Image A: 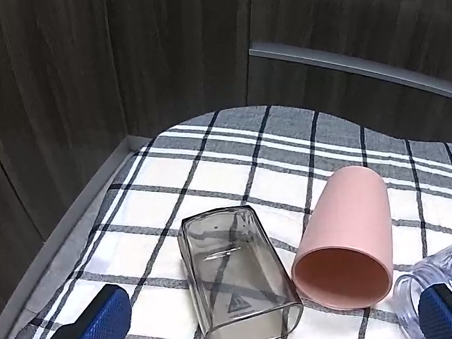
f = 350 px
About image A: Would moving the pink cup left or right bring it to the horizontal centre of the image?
left

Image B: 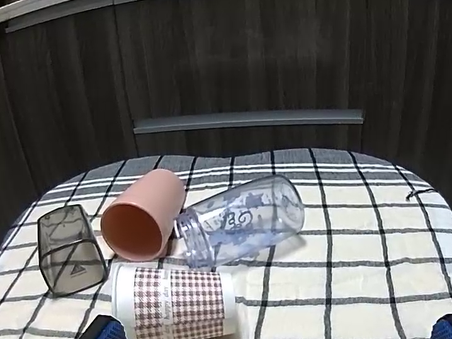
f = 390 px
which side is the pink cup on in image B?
left

